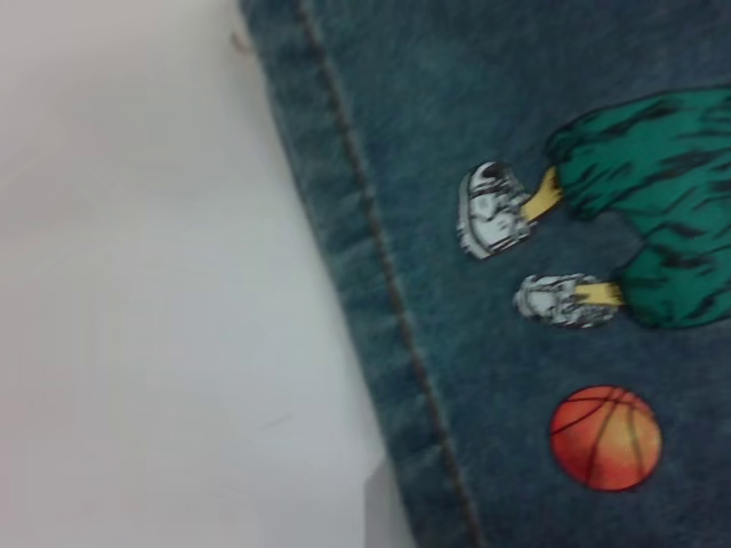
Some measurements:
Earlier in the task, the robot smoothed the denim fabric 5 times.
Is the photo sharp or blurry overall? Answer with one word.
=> Blurry
So is point [450, 257] further from the camera than 100mm, would you say? Return a boolean.
=> true
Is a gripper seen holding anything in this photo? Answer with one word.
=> No
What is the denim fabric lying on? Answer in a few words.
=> A plain white surface
Depth reading at the stitched hem at [377, 284]?
=> 191mm
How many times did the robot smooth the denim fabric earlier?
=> The robot smoothed the denim fabric 5 times.
